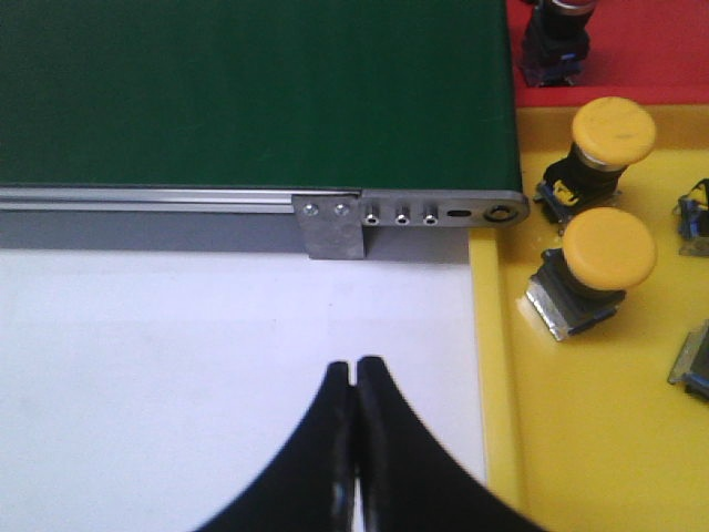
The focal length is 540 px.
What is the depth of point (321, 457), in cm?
7.7
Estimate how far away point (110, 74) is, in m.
0.305
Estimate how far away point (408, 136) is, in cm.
27.6
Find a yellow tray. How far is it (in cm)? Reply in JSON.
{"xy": [596, 443], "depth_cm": 27.2}
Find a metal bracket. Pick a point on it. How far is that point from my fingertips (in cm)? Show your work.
Where the fingertips would meet: at (364, 402), depth ≈ 11.7 cm
Metal bracket: at (328, 218), depth ≈ 28.1 cm
Forward = object depth − fingertip depth = 28.1 − 11.7 = 16.4 cm
Right of the fingertips ≈ -1.5 cm
Down from the fingertips ≈ -5.0 cm
Total distance = √(forward² + right² + down²) = √(16.4² + (-1.5)² + (-5.0)²) = 17.2 cm
